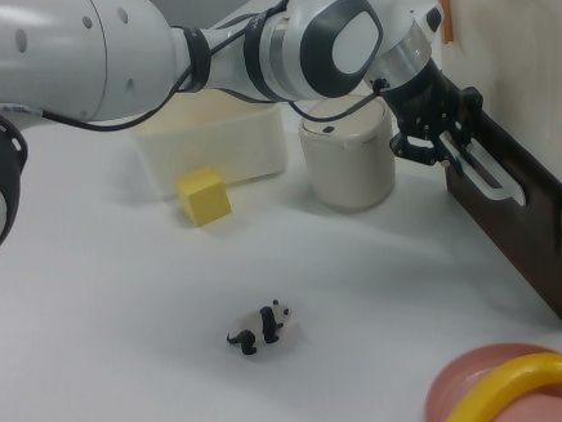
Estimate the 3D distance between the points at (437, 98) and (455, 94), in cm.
4.1
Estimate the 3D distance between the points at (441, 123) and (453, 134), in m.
0.021
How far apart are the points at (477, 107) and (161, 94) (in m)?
0.433
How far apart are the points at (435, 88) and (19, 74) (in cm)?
47.7
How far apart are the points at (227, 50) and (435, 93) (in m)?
0.242
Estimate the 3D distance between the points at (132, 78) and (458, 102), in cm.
44.5
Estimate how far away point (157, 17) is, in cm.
63.8
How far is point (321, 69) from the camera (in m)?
0.768
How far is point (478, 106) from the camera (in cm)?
95.6
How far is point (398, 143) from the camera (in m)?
0.963
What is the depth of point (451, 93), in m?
0.939
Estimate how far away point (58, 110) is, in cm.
59.0
